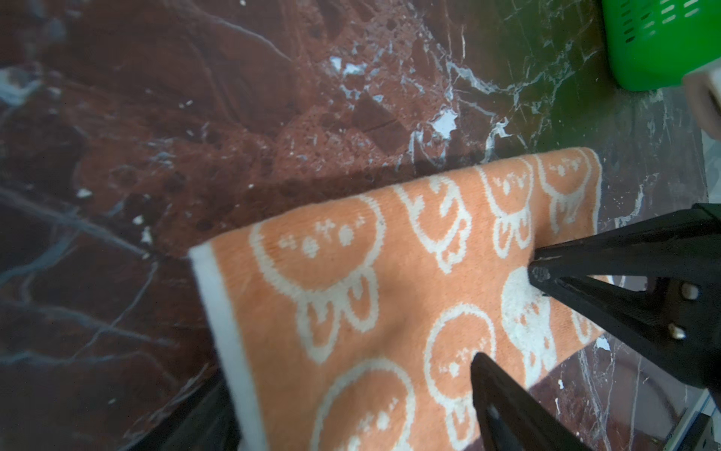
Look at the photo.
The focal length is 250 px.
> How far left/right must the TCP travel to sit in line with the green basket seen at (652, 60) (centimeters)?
right 26.5cm
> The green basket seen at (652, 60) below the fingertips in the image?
no
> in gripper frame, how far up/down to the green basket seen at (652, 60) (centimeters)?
up 10.9cm
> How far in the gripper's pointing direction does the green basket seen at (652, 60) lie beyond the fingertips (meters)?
roughly 0.199m
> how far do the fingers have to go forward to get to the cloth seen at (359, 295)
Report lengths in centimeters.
roughly 1.7cm
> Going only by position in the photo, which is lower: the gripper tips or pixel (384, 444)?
pixel (384, 444)
